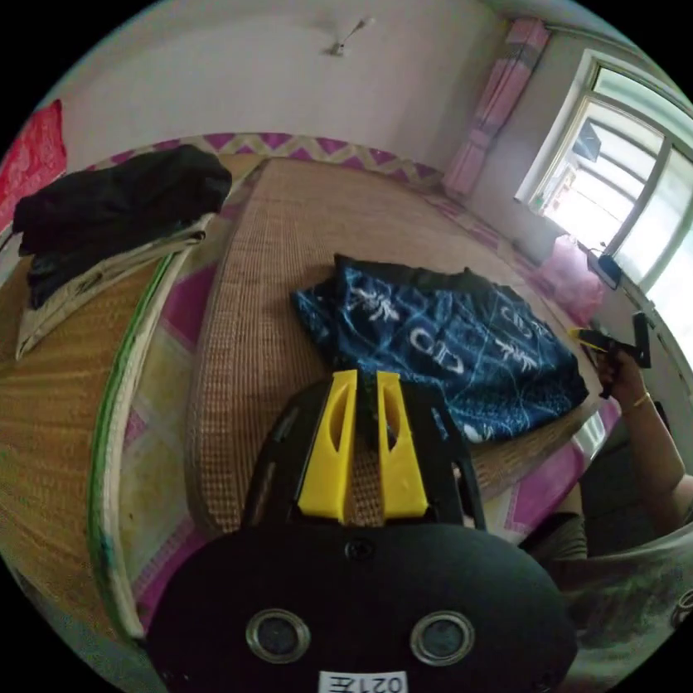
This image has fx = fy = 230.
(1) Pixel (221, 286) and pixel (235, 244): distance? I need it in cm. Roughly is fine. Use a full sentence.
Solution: Taking depth into account, pixel (221, 286) and pixel (235, 244) are 15 centimetres apart.
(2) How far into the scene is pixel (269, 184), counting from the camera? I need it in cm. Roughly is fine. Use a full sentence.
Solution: Looking through the camera, pixel (269, 184) is about 88 centimetres away.
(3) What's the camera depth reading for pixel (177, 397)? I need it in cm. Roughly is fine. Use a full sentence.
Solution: Along the camera's viewing axis, pixel (177, 397) is 26 centimetres out.
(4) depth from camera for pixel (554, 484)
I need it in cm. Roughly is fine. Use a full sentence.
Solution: The camera's distance to pixel (554, 484) comes out to 24 centimetres.
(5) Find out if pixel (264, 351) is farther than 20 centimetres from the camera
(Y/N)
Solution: Y
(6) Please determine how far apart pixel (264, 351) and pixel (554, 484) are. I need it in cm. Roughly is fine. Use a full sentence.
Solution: As the crow flies, pixel (264, 351) to pixel (554, 484) is 51 centimetres.
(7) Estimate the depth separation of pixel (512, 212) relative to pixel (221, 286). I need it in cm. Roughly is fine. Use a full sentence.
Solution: The front-to-back separation from pixel (221, 286) back to pixel (512, 212) is 106 centimetres.
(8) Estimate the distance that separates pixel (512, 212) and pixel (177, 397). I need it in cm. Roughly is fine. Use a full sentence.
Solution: The vector from pixel (512, 212) to pixel (177, 397) has a length of 226 centimetres.
